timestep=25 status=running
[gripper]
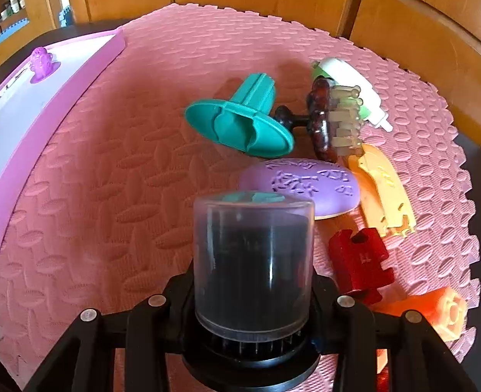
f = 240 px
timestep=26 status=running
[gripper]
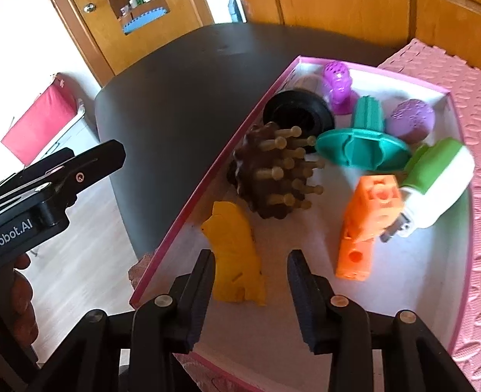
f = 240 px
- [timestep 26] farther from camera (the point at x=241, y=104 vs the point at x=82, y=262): point at x=82, y=262
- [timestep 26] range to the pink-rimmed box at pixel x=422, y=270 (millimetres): 118
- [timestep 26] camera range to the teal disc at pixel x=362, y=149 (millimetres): 160
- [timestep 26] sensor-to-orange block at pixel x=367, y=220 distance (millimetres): 103
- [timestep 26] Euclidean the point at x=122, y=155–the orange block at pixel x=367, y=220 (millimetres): 141
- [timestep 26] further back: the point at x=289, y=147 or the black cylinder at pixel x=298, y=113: black cylinder at pixel x=298, y=113
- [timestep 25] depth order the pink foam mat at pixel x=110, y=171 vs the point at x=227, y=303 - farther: pink foam mat at pixel x=110, y=171
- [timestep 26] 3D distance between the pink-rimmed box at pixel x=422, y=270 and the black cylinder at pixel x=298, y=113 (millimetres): 149
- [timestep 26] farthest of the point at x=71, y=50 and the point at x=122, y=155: point at x=71, y=50
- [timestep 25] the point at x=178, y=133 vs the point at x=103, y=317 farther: point at x=178, y=133
